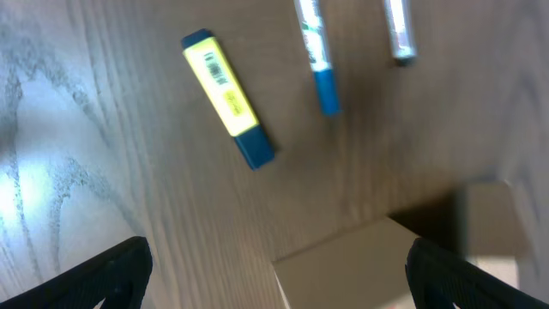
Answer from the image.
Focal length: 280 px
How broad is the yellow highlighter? approximately 2.6 cm
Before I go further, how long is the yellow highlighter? approximately 11.5 cm
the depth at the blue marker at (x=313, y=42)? approximately 23.2 cm
